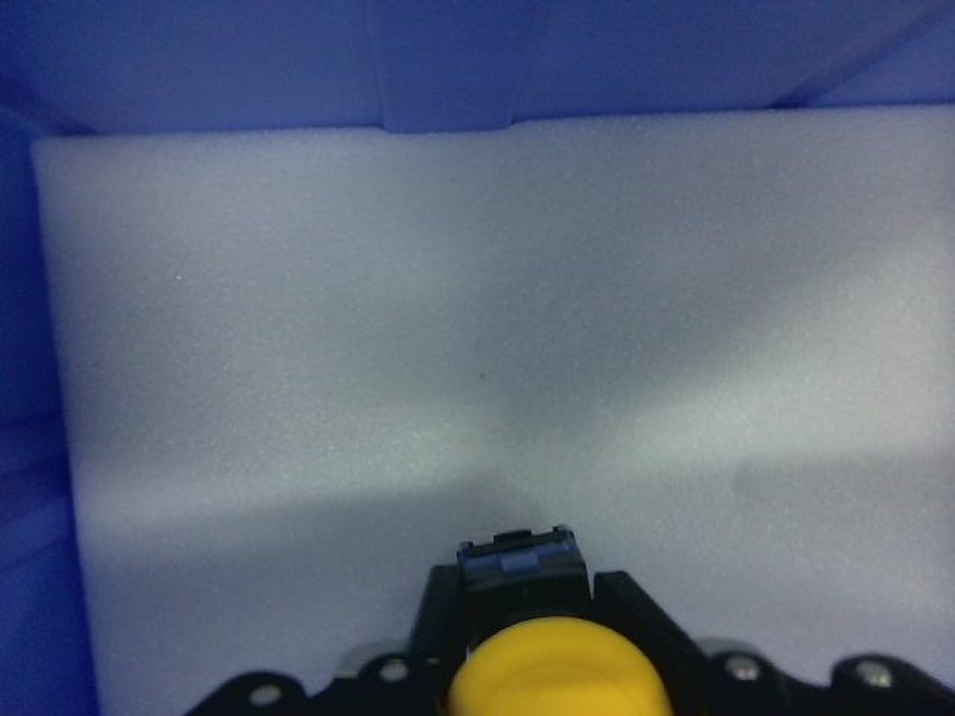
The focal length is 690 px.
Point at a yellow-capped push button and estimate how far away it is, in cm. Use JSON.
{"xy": [555, 679], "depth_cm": 11.0}
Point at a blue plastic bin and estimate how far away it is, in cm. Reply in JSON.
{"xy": [446, 58], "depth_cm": 14.3}
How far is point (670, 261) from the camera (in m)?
0.20
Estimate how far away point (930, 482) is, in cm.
20.2
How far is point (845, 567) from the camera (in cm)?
20.2
